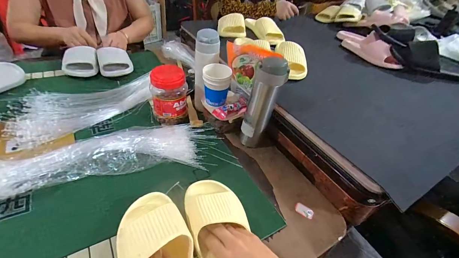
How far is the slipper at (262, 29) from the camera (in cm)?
94.8
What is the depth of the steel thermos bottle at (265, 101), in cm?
54.1
